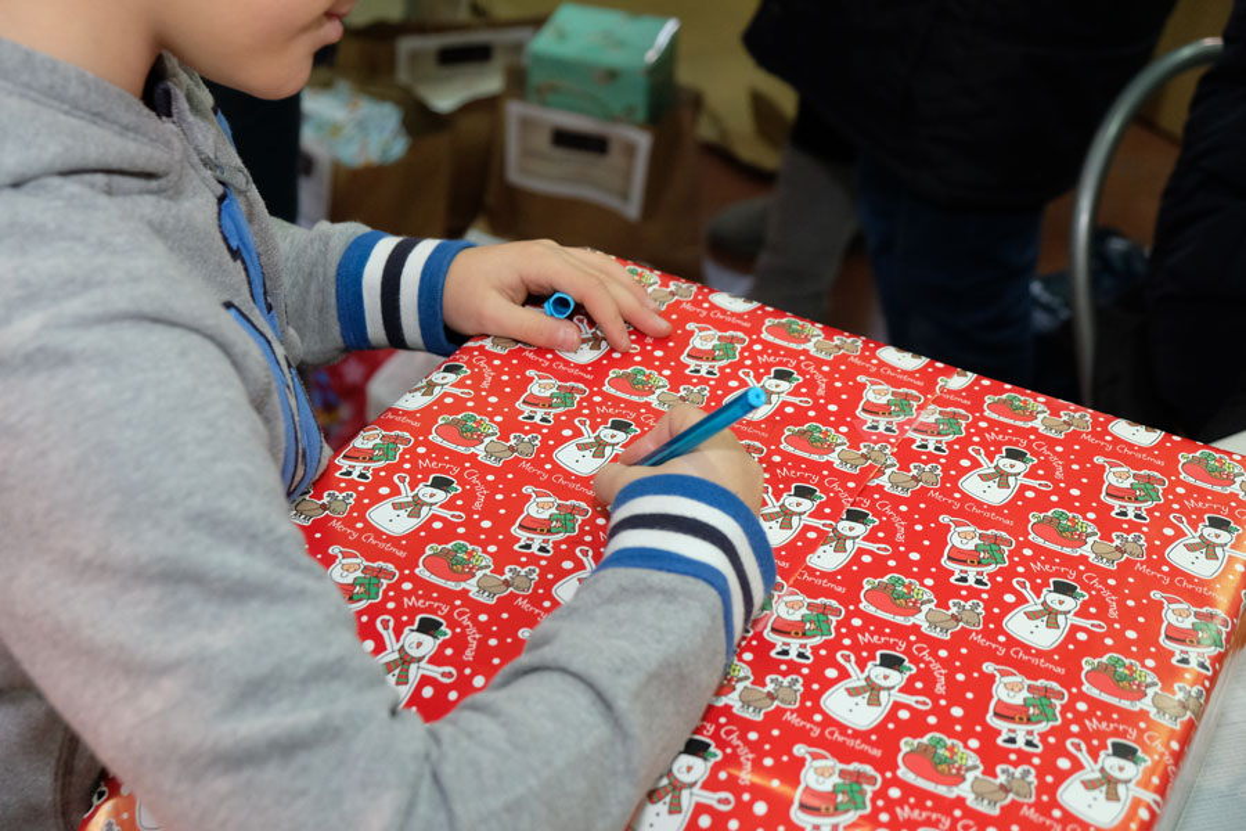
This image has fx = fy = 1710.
- The blue pen at 706,427 width? Answer in inches.
- 0.3 inches
- Report the depth value at the striped sleeve cuff at 694,542. Answer in inches.
- 31.9 inches
